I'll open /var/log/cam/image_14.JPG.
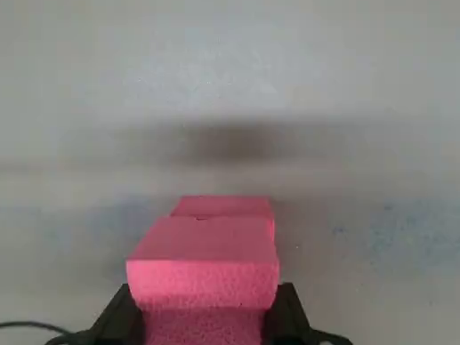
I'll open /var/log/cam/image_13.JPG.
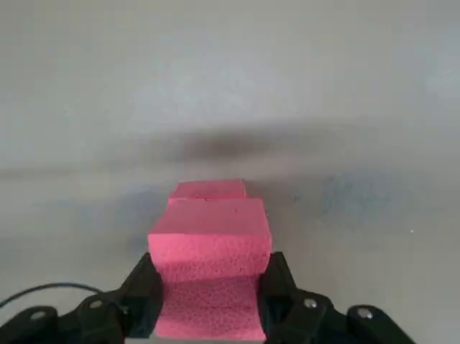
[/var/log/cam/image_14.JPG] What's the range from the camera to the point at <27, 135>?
245mm
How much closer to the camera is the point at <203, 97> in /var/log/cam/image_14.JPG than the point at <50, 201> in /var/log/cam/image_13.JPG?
36mm
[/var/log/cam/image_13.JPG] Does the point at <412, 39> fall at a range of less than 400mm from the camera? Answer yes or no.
yes
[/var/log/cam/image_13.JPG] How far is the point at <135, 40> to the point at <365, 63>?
213mm
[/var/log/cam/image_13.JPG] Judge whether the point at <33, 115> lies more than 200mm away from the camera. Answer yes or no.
yes
